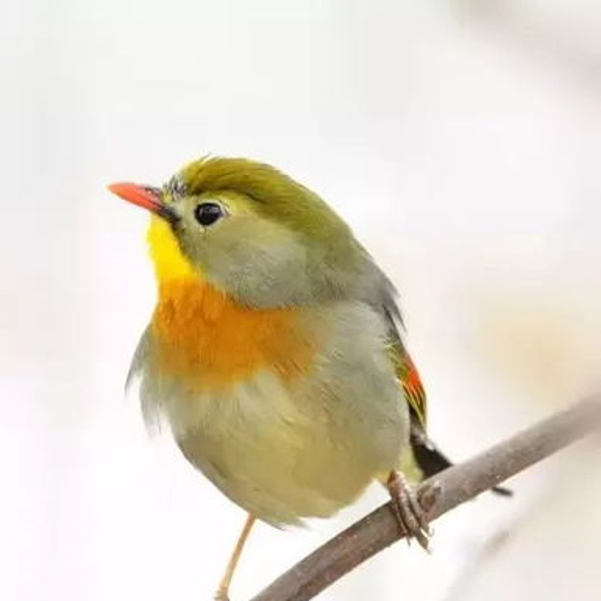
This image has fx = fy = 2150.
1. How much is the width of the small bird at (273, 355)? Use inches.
~2.0 in
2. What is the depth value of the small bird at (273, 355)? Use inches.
~15.5 in
